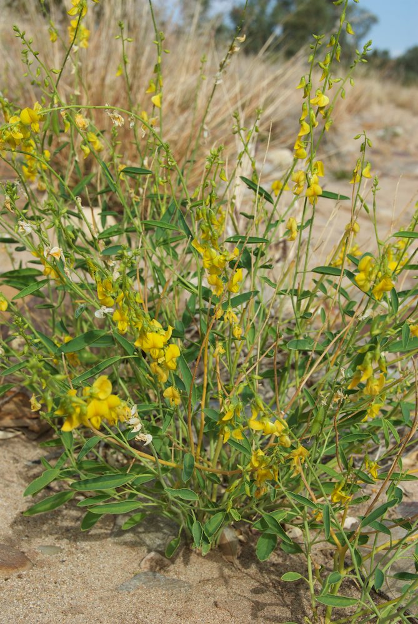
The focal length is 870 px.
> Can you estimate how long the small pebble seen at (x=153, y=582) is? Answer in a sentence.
In the real world, the longest dimension of the small pebble seen at (x=153, y=582) is about 2.6 inches.
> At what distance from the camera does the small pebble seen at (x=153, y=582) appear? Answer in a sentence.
The camera is separated from the small pebble seen at (x=153, y=582) by 32.6 inches.
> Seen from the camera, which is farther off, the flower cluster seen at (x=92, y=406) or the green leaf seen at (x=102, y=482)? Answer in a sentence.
Of the two, the flower cluster seen at (x=92, y=406) and the green leaf seen at (x=102, y=482), the farther is the green leaf.
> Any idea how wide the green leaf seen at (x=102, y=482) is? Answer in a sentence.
Edge to edge, the green leaf seen at (x=102, y=482) spans 0.5 inches.
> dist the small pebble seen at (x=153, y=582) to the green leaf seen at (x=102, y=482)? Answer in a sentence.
The actual distance between the small pebble seen at (x=153, y=582) and the green leaf seen at (x=102, y=482) is close to 4.8 inches.
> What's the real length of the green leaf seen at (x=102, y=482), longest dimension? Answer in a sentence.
Judging from the image, the green leaf seen at (x=102, y=482) is about 2.3 inches long.
